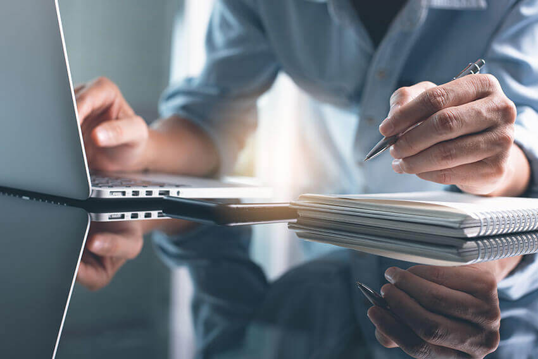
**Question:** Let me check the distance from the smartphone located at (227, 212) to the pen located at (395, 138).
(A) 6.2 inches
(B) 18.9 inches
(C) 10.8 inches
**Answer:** A

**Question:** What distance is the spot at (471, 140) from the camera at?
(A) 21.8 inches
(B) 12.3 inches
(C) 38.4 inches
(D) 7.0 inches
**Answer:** A

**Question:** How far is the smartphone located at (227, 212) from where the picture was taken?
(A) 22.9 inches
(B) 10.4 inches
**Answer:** A

